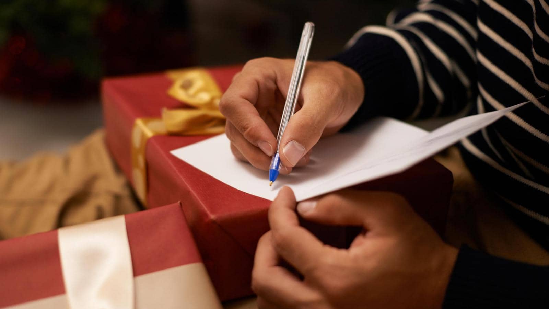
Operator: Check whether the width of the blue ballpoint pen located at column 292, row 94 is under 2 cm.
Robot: Yes
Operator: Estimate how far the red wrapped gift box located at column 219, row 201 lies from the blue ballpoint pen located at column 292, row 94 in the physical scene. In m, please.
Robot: Approximately 0.108 m
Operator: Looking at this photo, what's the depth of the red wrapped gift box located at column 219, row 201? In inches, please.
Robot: Approximately 17.6 in
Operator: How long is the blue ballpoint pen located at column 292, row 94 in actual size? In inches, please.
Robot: Approximately 5.2 in
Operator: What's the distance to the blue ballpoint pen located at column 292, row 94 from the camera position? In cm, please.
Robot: Approximately 49.6 cm
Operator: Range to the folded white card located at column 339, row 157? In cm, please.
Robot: Approximately 51.0 cm
